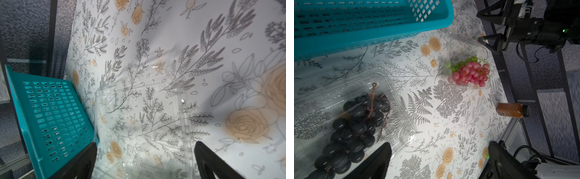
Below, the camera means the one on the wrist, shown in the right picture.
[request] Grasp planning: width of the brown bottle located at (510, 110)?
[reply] 55 millimetres
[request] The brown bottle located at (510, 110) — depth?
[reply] 396 millimetres
